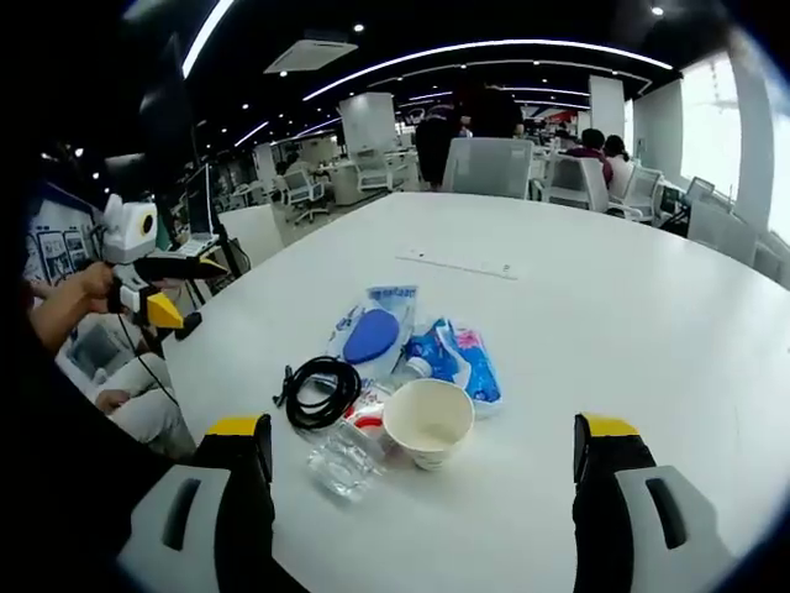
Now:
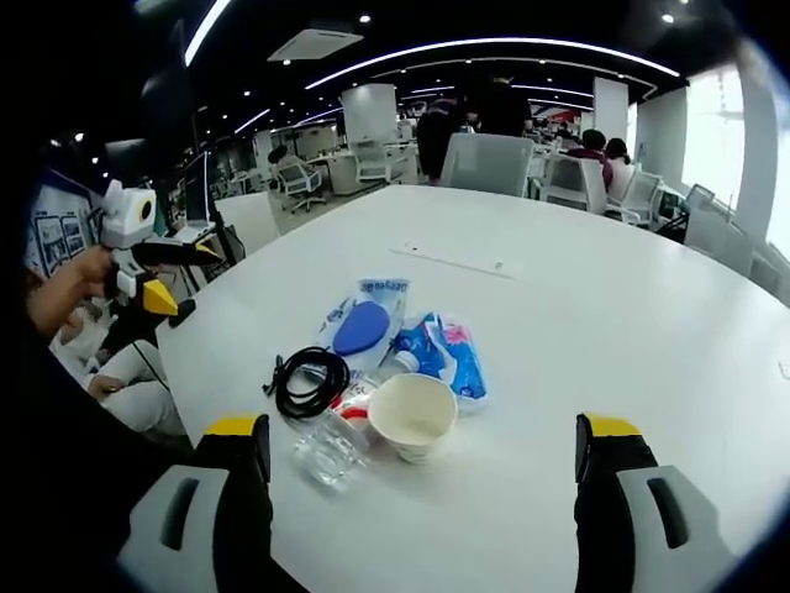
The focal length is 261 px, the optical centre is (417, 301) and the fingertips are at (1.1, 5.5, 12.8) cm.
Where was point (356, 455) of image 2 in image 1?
[371, 464]
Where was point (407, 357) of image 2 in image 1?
[419, 363]
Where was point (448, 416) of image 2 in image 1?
[465, 421]
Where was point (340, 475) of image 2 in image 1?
[355, 485]
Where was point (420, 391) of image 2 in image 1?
[434, 395]
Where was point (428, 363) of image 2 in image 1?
[441, 369]
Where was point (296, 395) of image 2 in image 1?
[307, 406]
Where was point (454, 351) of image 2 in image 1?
[467, 355]
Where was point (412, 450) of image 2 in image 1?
[429, 457]
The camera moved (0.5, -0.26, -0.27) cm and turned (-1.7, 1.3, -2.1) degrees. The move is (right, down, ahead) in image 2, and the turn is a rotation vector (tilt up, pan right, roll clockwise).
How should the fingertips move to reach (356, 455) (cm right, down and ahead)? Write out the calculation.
Same point in image 1: (371, 464)
Lens distortion: too large to triangulate
Estimated depth ≈ 24.3 cm
Right of the camera ≈ -6.7 cm
Down from the camera ≈ 16.7 cm
Offset = (right, down, depth) - fingertips = (-6.7, 16.7, 24.3) - (1.1, 5.5, 12.8) = (-7.8, 11.2, 11.5) cm
Between the fingers? no
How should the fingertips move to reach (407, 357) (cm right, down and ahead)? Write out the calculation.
Same point in image 1: (419, 363)
Lens distortion: small
Without the rotation = (419, 363) rotated by (1.7, -1.3, 2.1) degrees = (411, 355)
Parallax in x = 411 - 407 = 4 px, too small to triangulate
Estimated depth ≈ 30.1 cm
Right of the camera = (x - centre x) * depth / focal length = (407 - 417) * 30.1 / 261 = -1.2 cm
Down from the camera = (y - centre y) * depth / focal length = (357 - 301) * 30.1 / 261 = 6.5 cm
Offset = (right, down, depth) - fingertips = (-1.2, 6.5, 30.1) - (1.1, 5.5, 12.8) = (-2.3, 1.0, 17.3) cm
Between the fingers? no
